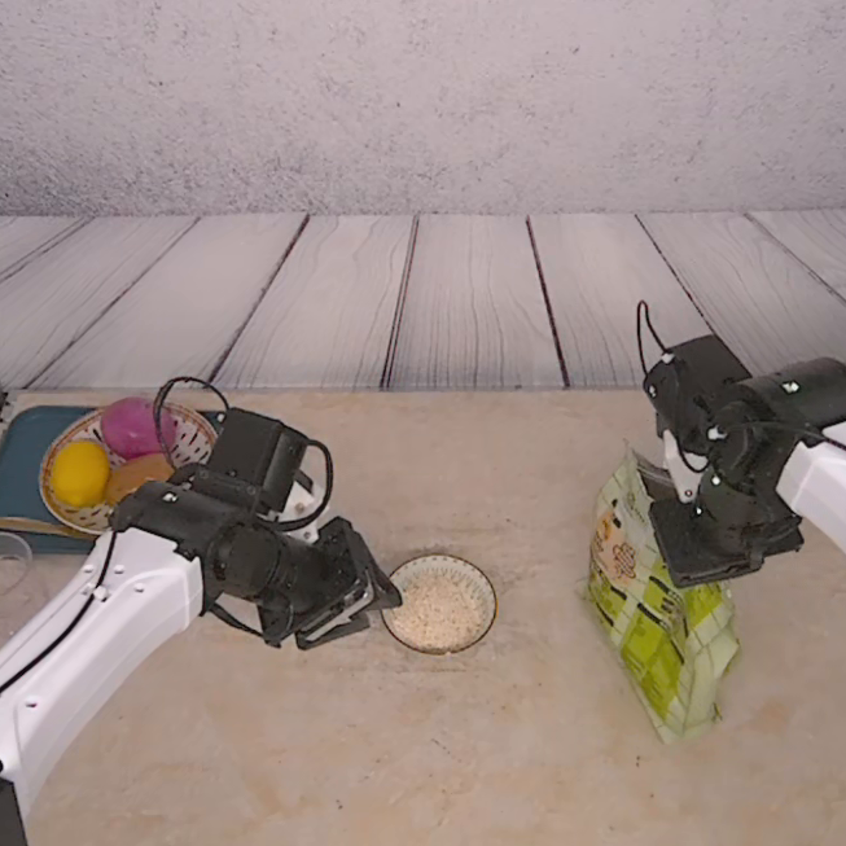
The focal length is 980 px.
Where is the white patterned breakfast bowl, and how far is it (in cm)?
(448, 604), 98.0 cm
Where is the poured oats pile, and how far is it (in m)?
(450, 604), 0.981 m
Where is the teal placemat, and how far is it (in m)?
(8, 486), 1.137 m
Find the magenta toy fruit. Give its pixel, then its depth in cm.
(131, 426), 111.7 cm
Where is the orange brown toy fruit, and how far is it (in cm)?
(134, 470), 108.7 cm
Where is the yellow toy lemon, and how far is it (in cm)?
(80, 468), 109.4 cm
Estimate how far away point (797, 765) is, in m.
0.921
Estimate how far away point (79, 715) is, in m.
0.514
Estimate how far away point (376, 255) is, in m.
1.117
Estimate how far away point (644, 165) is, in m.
1.033
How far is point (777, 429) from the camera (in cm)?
57.7
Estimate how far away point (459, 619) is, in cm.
97.8
